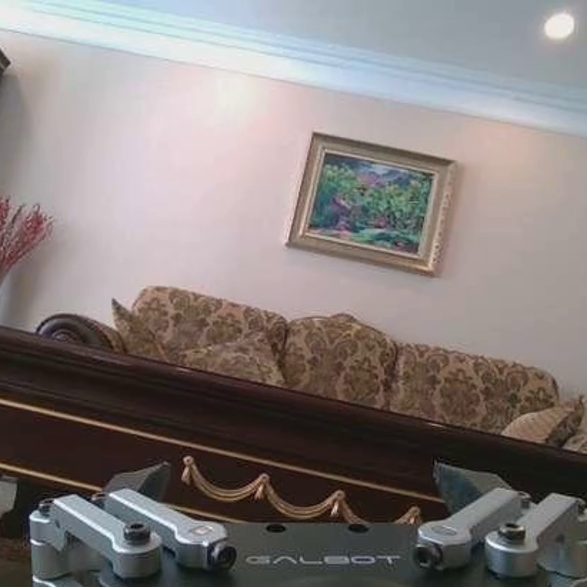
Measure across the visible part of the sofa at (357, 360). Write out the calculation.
True size: about 184.9 cm
Edges: (113, 306), (582, 410)
Size in the image = sqrt((582 - 113)^2 + (410 - 306)^2) = 480 px
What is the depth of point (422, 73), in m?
3.108
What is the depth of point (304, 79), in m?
3.137
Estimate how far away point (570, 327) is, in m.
2.912
